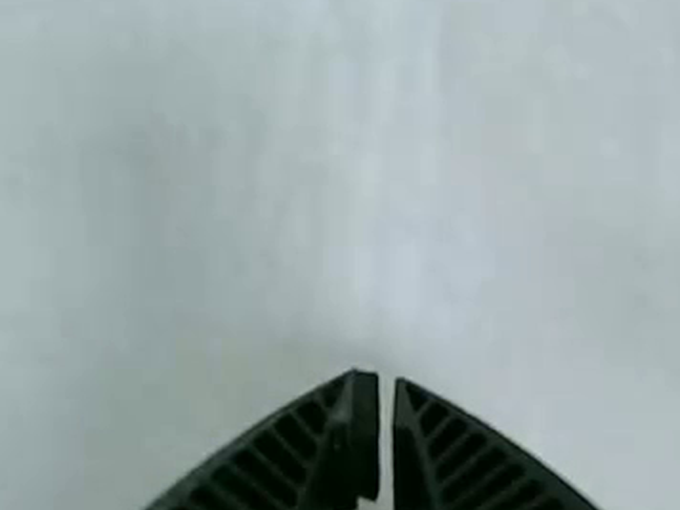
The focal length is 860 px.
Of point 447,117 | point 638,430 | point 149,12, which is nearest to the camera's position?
point 638,430

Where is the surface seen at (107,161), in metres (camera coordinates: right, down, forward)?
(-0.049, -0.020, 0.188)

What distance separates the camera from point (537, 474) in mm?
101

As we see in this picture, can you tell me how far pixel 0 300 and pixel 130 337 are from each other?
3.4 centimetres

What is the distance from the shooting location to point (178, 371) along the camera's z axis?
0.559 ft

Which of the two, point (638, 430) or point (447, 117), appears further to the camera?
point (447, 117)

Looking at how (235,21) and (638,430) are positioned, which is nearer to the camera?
(638,430)

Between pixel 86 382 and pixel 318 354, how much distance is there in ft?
0.166

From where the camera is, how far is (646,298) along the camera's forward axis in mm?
138

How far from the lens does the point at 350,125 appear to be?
0.167 m

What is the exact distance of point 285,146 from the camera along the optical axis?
0.172m

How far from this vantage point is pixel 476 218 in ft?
0.501

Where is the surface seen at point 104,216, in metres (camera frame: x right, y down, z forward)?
(-0.049, -0.008, 0.185)

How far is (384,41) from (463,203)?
0.123 feet

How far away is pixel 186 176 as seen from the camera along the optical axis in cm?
18.0

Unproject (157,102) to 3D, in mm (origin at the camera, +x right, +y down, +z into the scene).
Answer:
(-38, -32, 187)

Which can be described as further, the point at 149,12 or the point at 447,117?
the point at 149,12

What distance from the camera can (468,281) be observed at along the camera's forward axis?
0.151m

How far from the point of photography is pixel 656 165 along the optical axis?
142mm

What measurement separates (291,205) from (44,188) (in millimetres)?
59

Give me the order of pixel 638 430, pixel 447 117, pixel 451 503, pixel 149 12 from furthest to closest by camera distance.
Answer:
pixel 149 12, pixel 447 117, pixel 638 430, pixel 451 503

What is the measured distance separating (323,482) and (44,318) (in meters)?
0.095
